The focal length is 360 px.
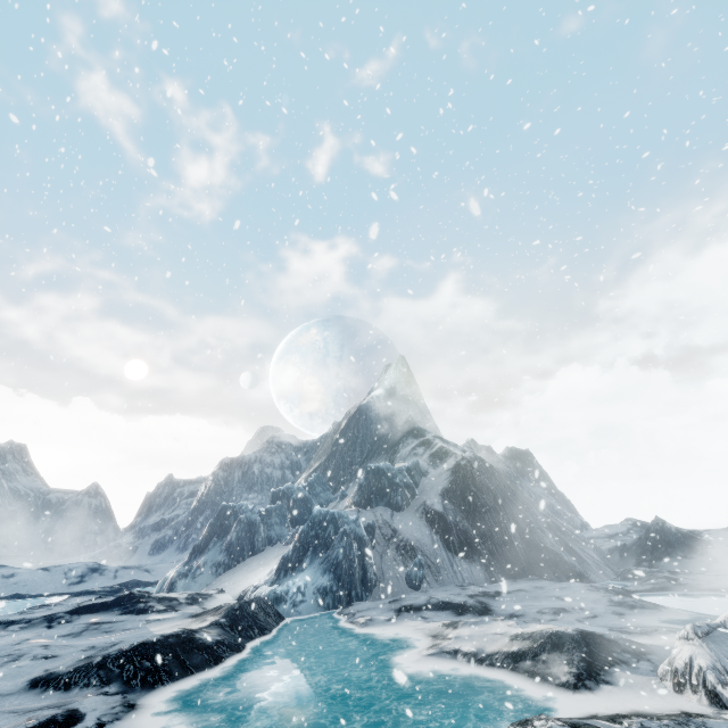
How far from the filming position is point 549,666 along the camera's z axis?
1006cm

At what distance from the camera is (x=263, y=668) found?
1285cm

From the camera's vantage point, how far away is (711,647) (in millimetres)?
8844

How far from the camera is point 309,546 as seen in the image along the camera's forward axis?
85.5ft

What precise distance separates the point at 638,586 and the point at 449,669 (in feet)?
60.7

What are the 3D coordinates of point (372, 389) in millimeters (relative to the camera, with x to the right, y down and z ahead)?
(1579, 4737, 67375)

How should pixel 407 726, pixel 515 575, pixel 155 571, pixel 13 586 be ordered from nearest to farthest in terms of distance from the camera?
pixel 407 726, pixel 515 575, pixel 13 586, pixel 155 571

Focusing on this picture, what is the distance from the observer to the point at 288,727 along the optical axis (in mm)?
8617

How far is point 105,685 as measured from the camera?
33.9 feet

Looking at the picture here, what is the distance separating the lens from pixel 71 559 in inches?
3029

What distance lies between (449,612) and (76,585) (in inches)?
1882

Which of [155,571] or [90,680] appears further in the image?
[155,571]

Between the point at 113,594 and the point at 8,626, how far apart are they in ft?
52.3

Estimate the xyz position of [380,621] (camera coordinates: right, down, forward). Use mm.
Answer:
(779, 12166, 17188)

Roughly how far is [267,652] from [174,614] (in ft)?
26.6

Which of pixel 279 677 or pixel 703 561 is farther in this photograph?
pixel 703 561

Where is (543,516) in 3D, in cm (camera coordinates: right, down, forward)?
(1563, 1335, 3177)

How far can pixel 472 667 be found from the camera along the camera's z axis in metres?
11.0

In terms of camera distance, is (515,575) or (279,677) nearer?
(279,677)

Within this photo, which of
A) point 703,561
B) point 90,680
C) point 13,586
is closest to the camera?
point 90,680

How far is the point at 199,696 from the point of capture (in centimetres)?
1053

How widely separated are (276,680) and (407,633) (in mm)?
6058

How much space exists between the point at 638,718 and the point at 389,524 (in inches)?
949
